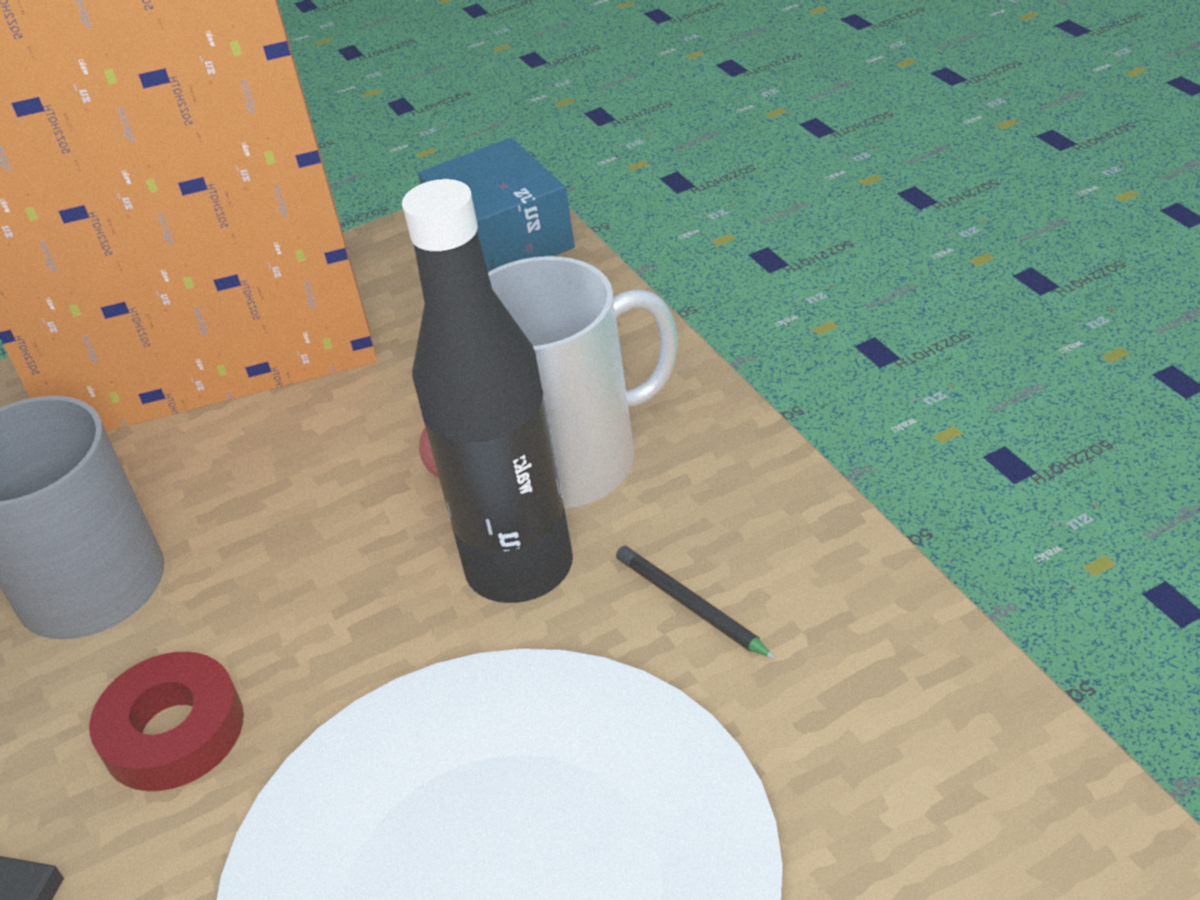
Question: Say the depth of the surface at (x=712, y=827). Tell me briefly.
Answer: The surface at (x=712, y=827) sits 62.3 centimetres from the camera.

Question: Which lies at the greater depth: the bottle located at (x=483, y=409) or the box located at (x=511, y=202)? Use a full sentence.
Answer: Of the bottle located at (x=483, y=409) and the box located at (x=511, y=202), the one sitting further away is the box.

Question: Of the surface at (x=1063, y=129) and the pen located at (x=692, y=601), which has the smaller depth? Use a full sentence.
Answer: In the comparison between the surface at (x=1063, y=129) and the pen located at (x=692, y=601), the closer to the camera is the pen located at (x=692, y=601).

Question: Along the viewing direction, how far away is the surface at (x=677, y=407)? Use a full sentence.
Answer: Measured from the camera, the surface at (x=677, y=407) is 85.2 centimetres away.

